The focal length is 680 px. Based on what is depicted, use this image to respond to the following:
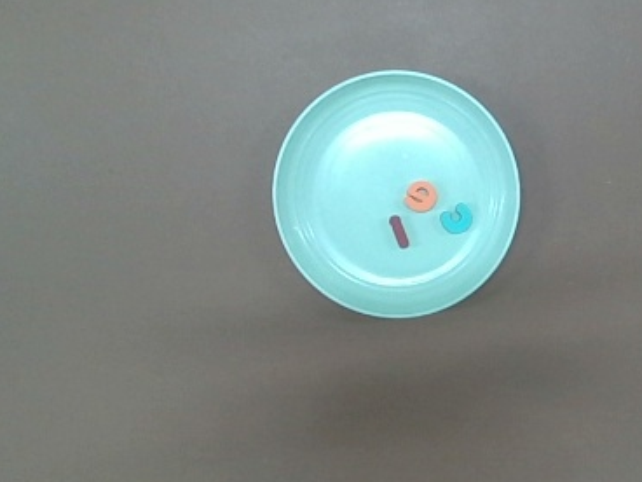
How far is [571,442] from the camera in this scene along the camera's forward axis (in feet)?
1.87

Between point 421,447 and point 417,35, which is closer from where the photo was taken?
point 417,35

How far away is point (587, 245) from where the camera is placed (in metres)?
0.55

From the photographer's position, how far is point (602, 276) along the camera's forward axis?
54.7cm

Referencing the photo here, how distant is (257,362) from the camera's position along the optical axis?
597 millimetres

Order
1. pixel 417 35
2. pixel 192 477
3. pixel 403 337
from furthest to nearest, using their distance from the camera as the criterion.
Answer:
pixel 192 477
pixel 403 337
pixel 417 35

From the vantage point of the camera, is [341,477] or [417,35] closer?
[417,35]

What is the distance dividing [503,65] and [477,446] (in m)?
0.33

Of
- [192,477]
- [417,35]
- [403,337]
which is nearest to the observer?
[417,35]

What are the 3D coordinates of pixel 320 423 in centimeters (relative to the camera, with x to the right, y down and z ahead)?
(0.1, 16.0, 59.7)

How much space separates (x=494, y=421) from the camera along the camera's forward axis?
576 millimetres

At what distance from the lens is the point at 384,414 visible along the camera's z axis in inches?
23.16

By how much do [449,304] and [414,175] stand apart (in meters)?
0.11

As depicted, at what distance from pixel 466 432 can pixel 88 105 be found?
0.42 m

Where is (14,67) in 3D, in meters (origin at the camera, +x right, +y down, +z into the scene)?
(-0.244, -0.140, 0.588)

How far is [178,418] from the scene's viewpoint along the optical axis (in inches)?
24.13

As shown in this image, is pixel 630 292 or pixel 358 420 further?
pixel 358 420

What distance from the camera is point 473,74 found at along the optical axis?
1.769 feet

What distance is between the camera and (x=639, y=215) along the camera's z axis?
536mm

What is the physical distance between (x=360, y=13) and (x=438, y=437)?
1.197ft

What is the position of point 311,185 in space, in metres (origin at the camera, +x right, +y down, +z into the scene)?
(-0.006, -0.045, 0.559)

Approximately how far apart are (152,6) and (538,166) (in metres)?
0.34

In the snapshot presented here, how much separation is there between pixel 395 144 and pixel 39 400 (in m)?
0.38
